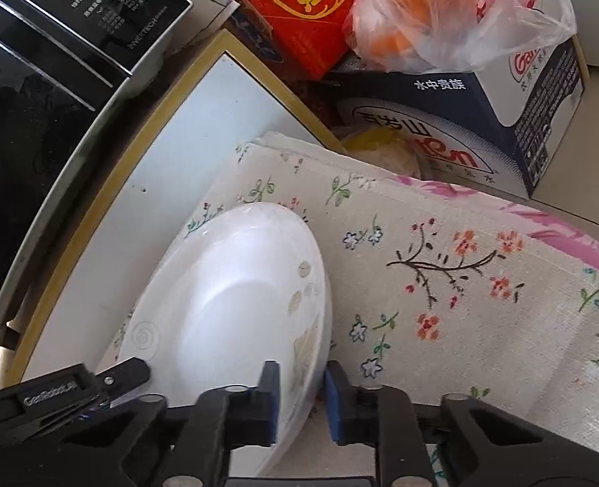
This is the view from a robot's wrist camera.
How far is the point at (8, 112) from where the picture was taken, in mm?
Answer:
approximately 227 millimeters
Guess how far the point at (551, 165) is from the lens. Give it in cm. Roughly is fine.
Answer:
approximately 47 centimeters
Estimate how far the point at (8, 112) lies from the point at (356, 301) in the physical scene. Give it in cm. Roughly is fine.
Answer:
approximately 29 centimeters
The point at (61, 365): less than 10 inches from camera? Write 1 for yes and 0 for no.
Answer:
0
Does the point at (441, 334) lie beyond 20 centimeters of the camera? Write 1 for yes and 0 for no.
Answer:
0
